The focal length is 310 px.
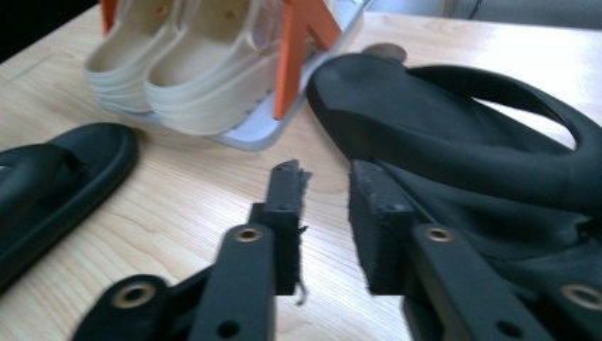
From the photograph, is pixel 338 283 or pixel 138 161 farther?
pixel 138 161

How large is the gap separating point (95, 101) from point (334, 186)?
1.029 feet

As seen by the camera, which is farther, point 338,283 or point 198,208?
point 198,208

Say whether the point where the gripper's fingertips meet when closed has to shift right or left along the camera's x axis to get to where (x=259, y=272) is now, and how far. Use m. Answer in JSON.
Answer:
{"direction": "left", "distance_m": 0.017}

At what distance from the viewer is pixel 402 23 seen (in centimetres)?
35.1

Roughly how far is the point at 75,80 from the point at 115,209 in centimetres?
25.4

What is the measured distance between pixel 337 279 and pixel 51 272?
8.46 inches

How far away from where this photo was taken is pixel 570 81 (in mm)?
256

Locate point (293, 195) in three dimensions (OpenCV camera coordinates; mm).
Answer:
(-2, 7, 83)

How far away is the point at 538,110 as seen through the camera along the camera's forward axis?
0.198m

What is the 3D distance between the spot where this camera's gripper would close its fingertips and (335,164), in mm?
136

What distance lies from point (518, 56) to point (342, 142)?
0.199 metres

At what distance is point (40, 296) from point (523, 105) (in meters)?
0.365

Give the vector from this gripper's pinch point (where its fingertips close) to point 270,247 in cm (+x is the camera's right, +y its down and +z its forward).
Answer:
(-1.5, 1.0, -4.5)

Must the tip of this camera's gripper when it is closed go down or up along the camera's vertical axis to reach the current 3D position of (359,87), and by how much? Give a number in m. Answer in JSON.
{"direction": "up", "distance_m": 0.075}

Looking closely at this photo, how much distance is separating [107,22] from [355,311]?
38.3cm

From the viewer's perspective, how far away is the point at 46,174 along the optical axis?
229 millimetres

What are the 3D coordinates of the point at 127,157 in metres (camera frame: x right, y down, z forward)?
(-0.155, -0.012, 0.276)

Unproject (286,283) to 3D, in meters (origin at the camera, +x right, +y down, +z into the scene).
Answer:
(-0.004, 0.029, 0.080)

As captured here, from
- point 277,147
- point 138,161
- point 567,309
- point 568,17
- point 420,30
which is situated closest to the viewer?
point 567,309

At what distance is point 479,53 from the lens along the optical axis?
298 mm

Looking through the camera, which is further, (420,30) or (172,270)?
(420,30)

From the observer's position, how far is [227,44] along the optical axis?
1.013 feet

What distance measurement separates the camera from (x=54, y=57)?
0.460 metres

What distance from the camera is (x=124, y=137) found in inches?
11.19

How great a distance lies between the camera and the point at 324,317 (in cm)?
18.0

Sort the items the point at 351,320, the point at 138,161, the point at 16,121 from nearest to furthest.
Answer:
the point at 351,320 → the point at 138,161 → the point at 16,121
